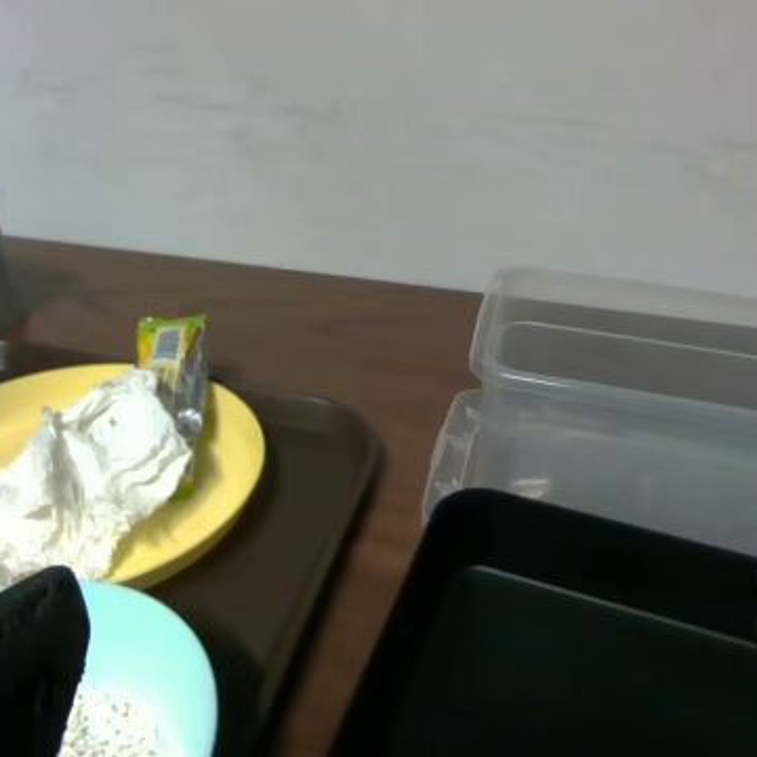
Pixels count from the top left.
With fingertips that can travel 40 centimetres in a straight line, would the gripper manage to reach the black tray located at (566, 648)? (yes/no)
yes

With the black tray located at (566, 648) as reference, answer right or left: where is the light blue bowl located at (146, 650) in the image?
left

